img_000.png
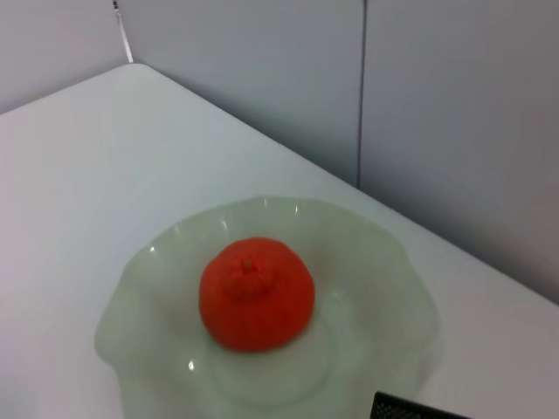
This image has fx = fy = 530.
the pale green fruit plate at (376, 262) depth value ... 41.3 cm
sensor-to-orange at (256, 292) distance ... 34.2 cm
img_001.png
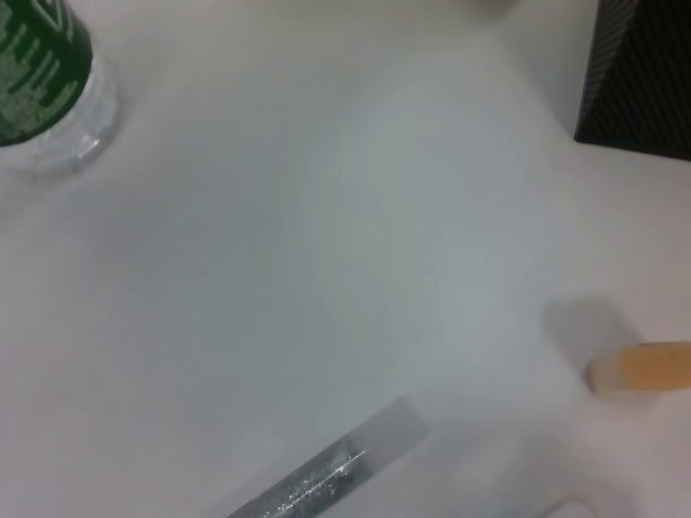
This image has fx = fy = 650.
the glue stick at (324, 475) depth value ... 20.3 cm
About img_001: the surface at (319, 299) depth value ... 22.1 cm
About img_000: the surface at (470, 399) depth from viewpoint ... 34.3 cm
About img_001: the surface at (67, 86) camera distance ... 21.1 cm
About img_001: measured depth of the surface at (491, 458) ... 20.2 cm
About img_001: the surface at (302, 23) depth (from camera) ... 25.1 cm
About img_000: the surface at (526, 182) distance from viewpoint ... 38.1 cm
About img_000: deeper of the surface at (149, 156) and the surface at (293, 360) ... the surface at (149, 156)
